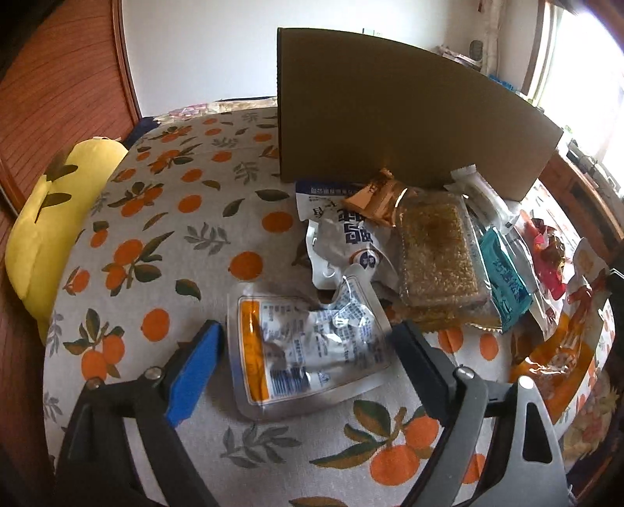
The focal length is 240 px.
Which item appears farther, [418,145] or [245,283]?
[418,145]

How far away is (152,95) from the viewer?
3.983ft

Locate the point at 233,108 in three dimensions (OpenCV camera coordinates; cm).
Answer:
(-34.9, -68.1, 89.3)

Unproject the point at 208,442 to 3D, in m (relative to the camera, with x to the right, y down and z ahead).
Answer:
(-0.049, 0.088, 0.082)

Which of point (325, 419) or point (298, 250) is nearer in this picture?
point (325, 419)

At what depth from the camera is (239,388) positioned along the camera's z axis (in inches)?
3.73

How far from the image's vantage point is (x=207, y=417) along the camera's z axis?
9.0 centimetres

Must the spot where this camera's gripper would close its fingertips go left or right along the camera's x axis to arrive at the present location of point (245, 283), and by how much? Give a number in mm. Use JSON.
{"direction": "left", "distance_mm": 37}

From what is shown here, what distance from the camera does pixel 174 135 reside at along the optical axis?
0.809ft

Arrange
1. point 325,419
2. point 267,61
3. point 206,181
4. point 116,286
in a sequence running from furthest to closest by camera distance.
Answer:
1. point 267,61
2. point 206,181
3. point 116,286
4. point 325,419

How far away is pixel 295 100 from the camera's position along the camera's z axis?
126 mm

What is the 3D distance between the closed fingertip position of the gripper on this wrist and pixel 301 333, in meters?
0.025

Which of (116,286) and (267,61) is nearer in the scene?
(116,286)

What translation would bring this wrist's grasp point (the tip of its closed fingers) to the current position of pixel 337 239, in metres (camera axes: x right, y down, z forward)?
(0.015, -0.045, 0.002)

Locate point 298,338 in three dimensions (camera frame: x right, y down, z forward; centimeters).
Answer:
(-0.6, 3.7, 10.5)

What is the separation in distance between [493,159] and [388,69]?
14.0 centimetres

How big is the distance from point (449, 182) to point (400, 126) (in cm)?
8.7

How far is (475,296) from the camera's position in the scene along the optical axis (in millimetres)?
107

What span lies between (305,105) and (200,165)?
12.6cm

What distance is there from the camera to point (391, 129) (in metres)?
0.147

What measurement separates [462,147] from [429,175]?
4.2 centimetres

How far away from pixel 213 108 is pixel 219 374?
3.773 feet

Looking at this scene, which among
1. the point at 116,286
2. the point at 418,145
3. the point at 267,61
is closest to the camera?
the point at 116,286

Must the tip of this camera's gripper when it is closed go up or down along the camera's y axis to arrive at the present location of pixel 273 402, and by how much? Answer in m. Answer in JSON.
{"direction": "down", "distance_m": 0.029}

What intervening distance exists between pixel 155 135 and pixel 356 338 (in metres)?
0.348

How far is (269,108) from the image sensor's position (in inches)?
11.65

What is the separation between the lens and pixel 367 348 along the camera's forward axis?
106mm
